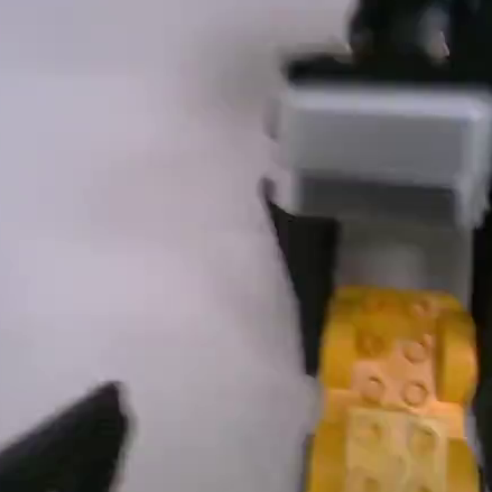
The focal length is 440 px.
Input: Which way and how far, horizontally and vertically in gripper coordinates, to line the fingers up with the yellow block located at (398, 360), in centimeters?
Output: Right: 3 cm / down: 3 cm.
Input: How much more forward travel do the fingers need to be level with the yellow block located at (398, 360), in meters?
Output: 0.05 m.
